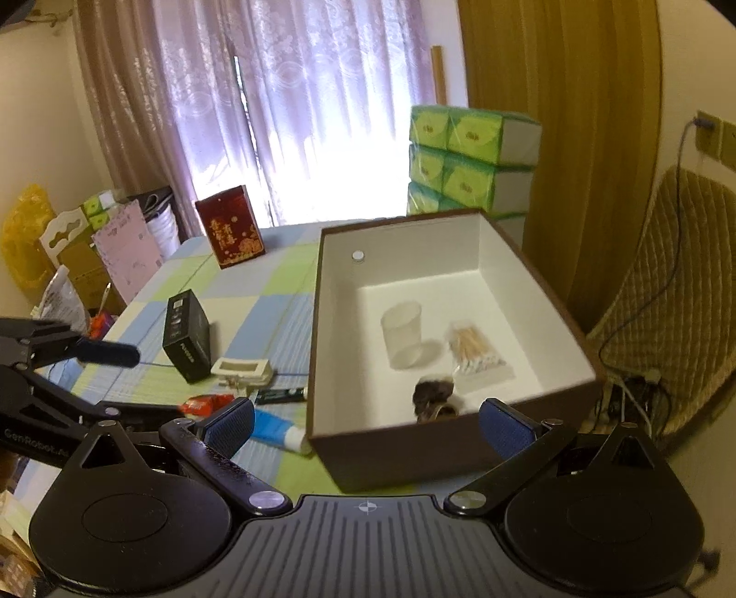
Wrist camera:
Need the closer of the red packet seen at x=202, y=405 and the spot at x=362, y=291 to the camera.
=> red packet seen at x=202, y=405
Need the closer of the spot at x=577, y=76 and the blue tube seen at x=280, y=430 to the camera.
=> blue tube seen at x=280, y=430
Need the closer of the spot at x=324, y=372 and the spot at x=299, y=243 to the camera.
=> spot at x=324, y=372
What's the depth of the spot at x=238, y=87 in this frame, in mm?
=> 1206
